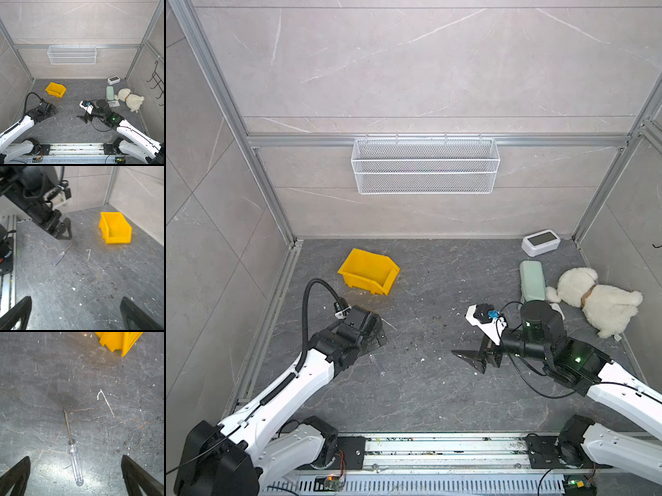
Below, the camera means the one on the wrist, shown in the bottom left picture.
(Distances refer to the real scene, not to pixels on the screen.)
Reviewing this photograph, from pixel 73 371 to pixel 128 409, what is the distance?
0.159 m

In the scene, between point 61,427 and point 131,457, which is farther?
point 131,457

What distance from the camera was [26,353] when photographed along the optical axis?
184mm

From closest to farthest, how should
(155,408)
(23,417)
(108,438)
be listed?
(23,417) → (108,438) → (155,408)

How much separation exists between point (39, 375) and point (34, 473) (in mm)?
187

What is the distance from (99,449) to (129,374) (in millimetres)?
193

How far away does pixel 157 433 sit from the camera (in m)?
0.253

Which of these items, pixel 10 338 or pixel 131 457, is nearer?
pixel 10 338

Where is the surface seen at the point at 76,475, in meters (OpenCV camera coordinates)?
(-0.012, 0.122, 0.197)

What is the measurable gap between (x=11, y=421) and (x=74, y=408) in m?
0.128

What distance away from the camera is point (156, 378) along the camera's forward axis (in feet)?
0.864

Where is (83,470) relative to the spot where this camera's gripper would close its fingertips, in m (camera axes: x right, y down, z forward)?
(0.010, 0.064, 0.106)

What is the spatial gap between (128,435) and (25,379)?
0.858 ft

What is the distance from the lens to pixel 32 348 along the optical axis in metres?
0.188

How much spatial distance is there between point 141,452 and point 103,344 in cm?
26.3

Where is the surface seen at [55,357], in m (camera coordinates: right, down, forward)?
(-0.059, -0.119, 0.199)

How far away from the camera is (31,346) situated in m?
0.188

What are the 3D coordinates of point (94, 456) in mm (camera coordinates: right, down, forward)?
(26, 88, 209)

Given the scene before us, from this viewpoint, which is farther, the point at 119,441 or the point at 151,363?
the point at 151,363

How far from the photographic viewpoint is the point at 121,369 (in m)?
0.239

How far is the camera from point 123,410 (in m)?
0.233

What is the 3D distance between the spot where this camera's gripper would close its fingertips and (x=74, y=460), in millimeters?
110

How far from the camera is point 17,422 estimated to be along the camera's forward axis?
0.174 metres

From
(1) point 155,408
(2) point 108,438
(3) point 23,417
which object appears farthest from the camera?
(1) point 155,408

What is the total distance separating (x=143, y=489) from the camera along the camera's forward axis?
64mm

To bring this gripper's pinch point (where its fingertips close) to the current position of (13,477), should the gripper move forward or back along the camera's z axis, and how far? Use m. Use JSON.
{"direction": "back", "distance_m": 0.025}

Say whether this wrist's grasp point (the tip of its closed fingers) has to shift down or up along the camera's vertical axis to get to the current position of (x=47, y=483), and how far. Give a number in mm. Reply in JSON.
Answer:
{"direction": "down", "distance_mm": 81}
